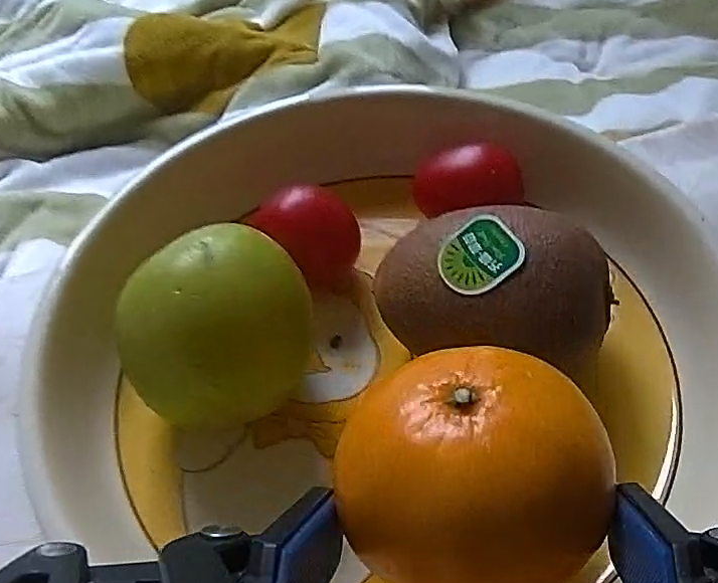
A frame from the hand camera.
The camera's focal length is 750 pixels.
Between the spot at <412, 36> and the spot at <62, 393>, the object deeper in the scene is the spot at <412, 36>.
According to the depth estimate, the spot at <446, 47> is 0.615 meters from the camera.
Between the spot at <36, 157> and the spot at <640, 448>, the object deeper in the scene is the spot at <36, 157>.
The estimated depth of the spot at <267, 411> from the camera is 0.188 meters.
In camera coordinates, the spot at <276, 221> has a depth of 0.217 meters.
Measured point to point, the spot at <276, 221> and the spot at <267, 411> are 0.058 meters apart.
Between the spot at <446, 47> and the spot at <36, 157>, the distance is 0.356 meters.
